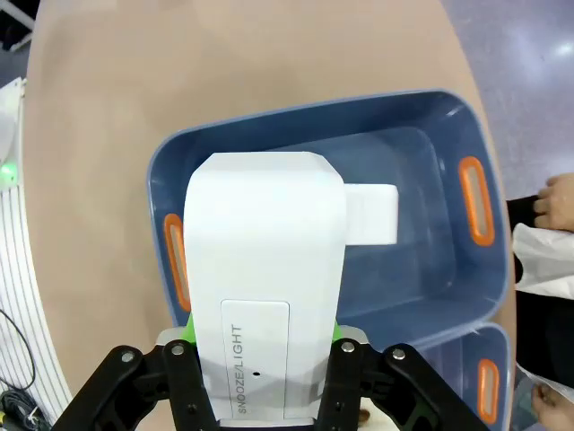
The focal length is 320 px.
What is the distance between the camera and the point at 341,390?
0.084 meters

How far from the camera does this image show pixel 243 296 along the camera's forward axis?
0.093m

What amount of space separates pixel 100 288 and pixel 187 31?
1.063 feet

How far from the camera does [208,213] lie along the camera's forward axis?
85 mm

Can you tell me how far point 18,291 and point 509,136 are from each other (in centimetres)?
168.7

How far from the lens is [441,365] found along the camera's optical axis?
31.7cm

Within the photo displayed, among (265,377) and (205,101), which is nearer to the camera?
(265,377)

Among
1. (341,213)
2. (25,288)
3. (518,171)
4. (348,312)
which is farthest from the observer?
(518,171)

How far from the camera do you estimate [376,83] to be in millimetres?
331

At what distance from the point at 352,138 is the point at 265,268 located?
0.868 ft

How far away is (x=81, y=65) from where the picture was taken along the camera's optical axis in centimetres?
33.6

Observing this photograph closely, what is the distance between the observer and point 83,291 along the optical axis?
1.082 feet

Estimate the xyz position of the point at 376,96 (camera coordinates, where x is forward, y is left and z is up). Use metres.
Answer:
(0.235, -0.070, 0.098)

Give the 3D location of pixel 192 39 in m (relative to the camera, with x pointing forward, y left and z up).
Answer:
(0.335, 0.114, 0.219)

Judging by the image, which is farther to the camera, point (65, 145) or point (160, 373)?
point (65, 145)

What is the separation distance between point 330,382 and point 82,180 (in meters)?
0.368

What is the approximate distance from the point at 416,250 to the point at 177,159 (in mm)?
251

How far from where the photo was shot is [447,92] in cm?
23.5

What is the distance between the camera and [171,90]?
33.4cm

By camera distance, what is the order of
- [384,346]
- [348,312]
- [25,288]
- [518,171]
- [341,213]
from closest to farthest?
[341,213] → [384,346] → [348,312] → [25,288] → [518,171]

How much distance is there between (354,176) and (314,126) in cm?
7.3

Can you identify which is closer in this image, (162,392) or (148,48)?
(162,392)

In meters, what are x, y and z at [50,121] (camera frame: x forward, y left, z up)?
(0.334, 0.315, 0.133)
